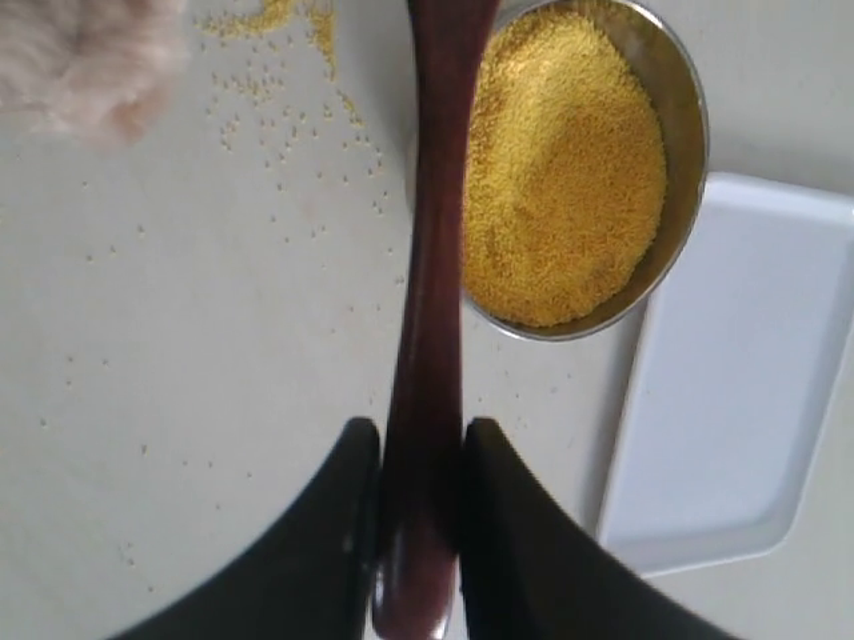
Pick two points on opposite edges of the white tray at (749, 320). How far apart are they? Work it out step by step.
Physical size ≈ 26.5 cm
Edge pixels: (686, 567), (782, 184)
Size in pixels = √((782 - 686)² + (567 - 184)²) = 395 px
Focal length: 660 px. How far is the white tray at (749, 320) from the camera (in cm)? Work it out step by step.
Depth = focal length × physical size / size in pixels = 660 × 26.5 / 395 = 44.3 cm
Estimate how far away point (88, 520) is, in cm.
28.4
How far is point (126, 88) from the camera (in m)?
0.12
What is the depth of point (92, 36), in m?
0.12
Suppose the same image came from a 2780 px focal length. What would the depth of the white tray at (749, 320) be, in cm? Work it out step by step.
Depth = focal length × physical size / size in pixels = 2780 × 26.5 / 395 = 186.5 cm
